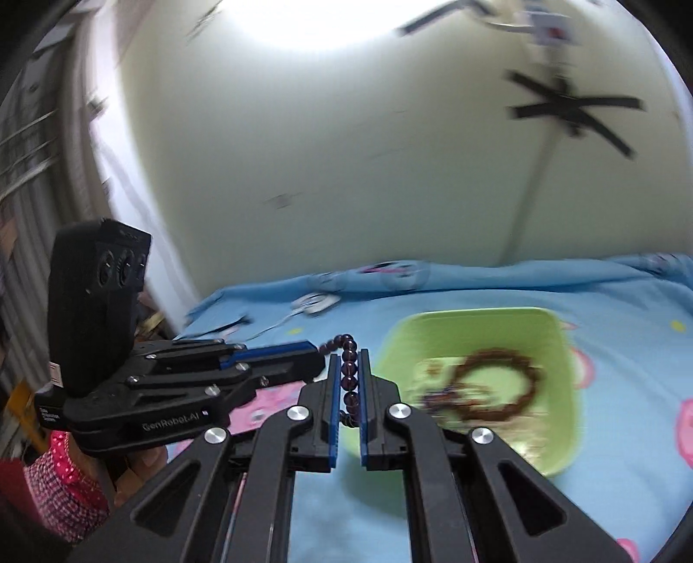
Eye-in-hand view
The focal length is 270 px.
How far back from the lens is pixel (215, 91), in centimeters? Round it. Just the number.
38
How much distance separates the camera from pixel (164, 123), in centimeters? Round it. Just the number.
48
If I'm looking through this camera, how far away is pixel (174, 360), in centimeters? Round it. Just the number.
14
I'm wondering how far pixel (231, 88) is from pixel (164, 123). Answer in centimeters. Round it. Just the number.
30
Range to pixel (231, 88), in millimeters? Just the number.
366
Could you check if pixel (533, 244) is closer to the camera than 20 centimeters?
no
